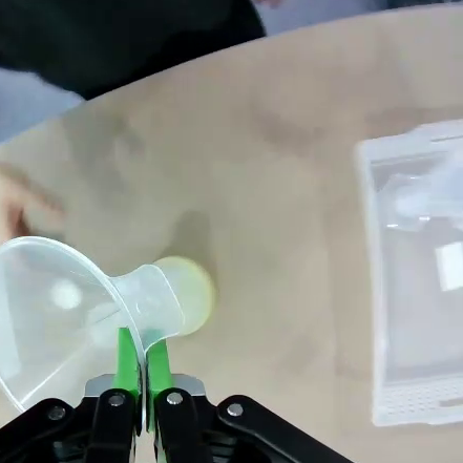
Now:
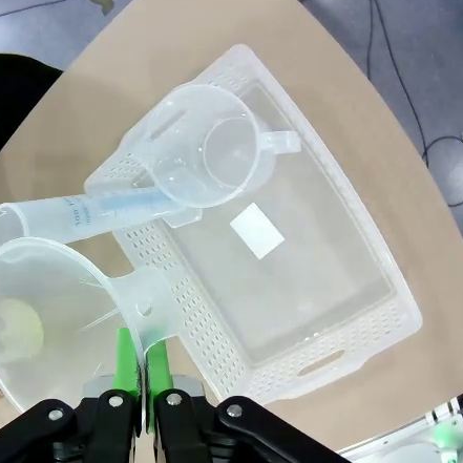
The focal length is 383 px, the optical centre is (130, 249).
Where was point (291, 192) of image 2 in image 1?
out of view
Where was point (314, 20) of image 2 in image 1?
out of view
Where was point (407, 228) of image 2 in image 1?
out of view
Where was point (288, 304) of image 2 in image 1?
[443, 341]
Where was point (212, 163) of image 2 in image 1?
[443, 189]
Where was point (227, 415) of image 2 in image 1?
on the gripper
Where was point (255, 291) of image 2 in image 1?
[425, 318]
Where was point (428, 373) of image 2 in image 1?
out of view
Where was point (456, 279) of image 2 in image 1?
out of view
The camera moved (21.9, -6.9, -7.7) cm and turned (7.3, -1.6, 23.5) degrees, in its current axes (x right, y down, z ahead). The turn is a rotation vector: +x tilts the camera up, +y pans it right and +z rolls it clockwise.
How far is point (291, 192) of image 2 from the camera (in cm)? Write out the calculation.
Same point in image 1: out of view, so can't triangulate
Depth by eye ~ 36.1 cm
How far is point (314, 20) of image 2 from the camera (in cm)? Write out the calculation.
Same point in image 1: out of view, so can't triangulate
Depth by eye ~ 30.8 cm
